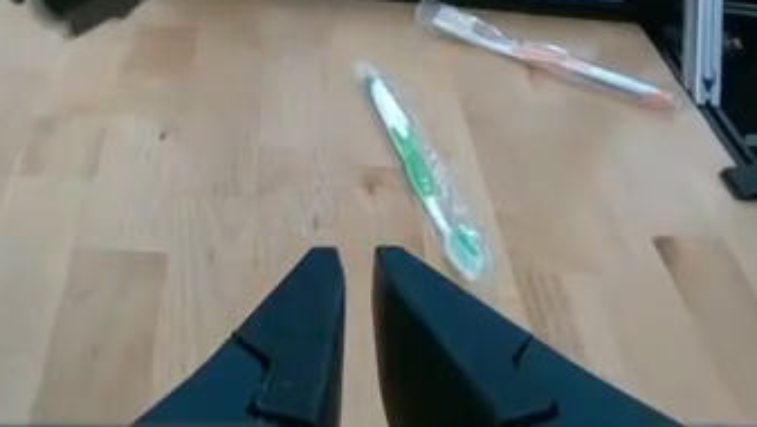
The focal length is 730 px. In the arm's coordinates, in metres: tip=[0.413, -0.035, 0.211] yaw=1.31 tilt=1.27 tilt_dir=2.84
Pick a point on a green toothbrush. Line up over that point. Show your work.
Green toothbrush: at (466, 252)
Where the gripper would land: below the image
Error right in the image ~ 0.111 m
Error up in the image ~ 0.206 m
Image right, in the arm's axes = (cos(yaw), sin(yaw)) = (cos(1.31), sin(1.31)) = (0.258, 0.966)
Image up, in the arm's axes = (-sin(yaw), cos(yaw)) = (-0.966, 0.258)
Move = error right * image right + error up * image up = 0.111 * (0.258, 0.966) + 0.206 * (-0.966, 0.258) = (-0.170, 0.160) m
Target = tip + move = (0.413, -0.035) + (-0.170, 0.160) = (0.243, 0.125) m
Distance to move = sqrt((-0.170)**2 + 0.160**2) = 0.233 m
Already lined up (within 0.02 m)? 0.233 >= 0.02, so no
